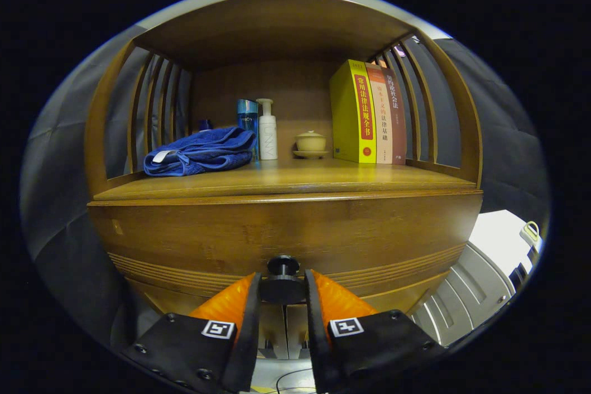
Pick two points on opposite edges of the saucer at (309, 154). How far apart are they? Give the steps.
Real size ≈ 7.7 cm
Edge pixels: (294, 154), (326, 154)
Size in the image = 326 − 294 = 32 px
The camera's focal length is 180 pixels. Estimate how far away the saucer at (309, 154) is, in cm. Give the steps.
Depth = focal length × real size ÷ size in the image = 180 × 7.7 ÷ 32 = 43.3 cm
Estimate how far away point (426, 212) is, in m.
0.150
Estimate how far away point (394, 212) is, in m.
0.149
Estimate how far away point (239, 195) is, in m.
0.160
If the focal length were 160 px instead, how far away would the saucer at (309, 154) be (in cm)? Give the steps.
Depth = focal length × real size ÷ size in the image = 160 × 7.7 ÷ 32 = 38.5 cm
